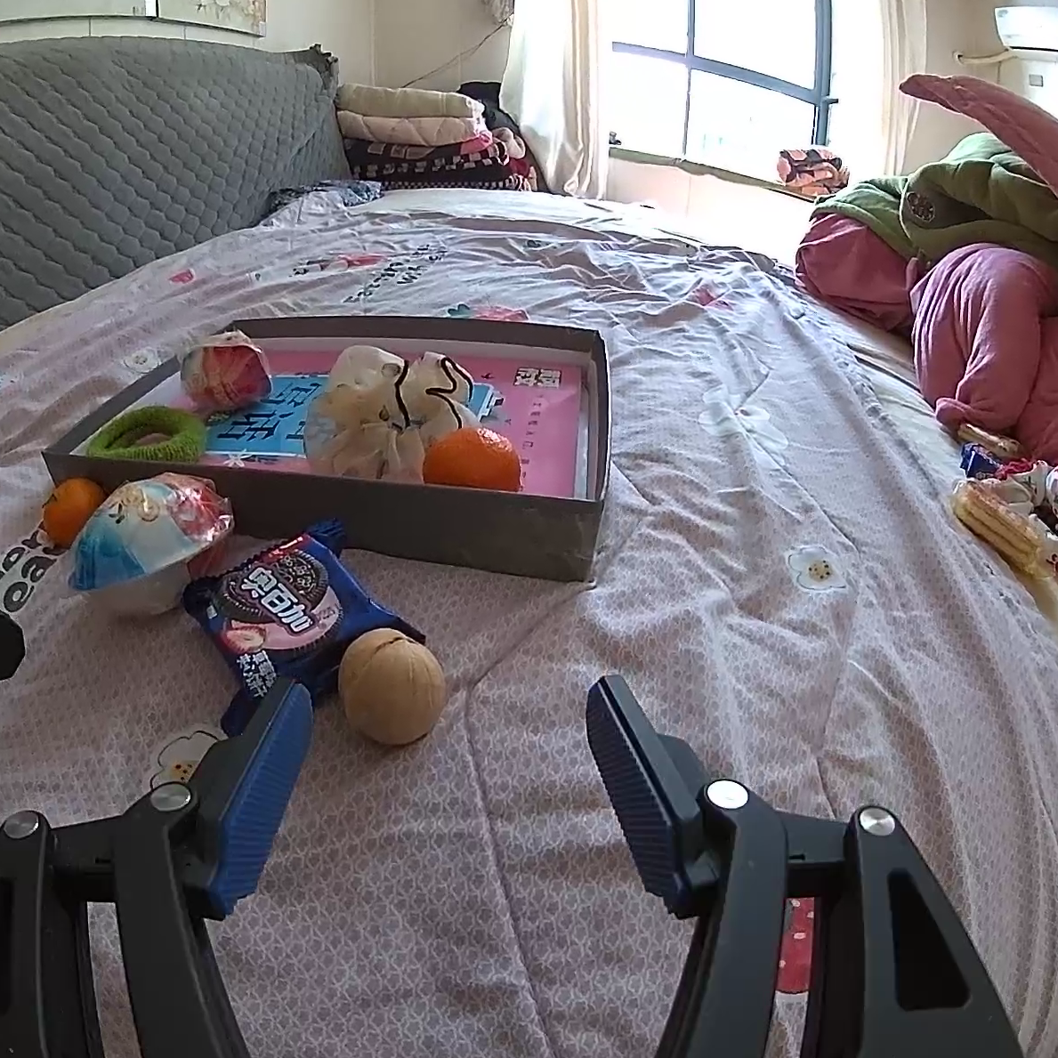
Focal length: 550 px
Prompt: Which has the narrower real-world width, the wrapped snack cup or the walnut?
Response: walnut

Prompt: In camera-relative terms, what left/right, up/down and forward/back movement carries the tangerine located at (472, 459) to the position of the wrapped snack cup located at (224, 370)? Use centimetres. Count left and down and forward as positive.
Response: [14.8, -7.5, 9.3]

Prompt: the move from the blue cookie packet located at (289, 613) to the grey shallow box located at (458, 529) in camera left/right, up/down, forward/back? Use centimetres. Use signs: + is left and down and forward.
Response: [-5.5, -2.8, 4.4]

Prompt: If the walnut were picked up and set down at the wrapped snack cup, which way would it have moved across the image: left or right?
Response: left

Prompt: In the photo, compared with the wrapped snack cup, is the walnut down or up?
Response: down

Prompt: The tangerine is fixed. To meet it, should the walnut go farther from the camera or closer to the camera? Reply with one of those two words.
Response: farther

